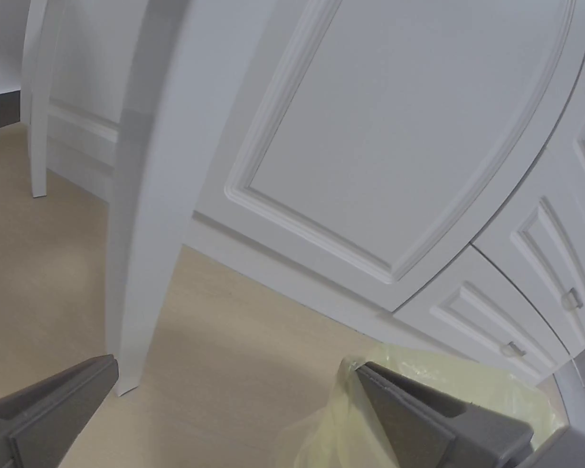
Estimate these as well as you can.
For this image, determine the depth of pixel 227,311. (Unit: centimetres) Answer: Approx. 35.8 cm
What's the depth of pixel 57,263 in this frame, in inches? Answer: Approx. 9.3 in
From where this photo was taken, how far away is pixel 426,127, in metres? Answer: Approx. 0.279 m
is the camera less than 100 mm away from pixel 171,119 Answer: Yep
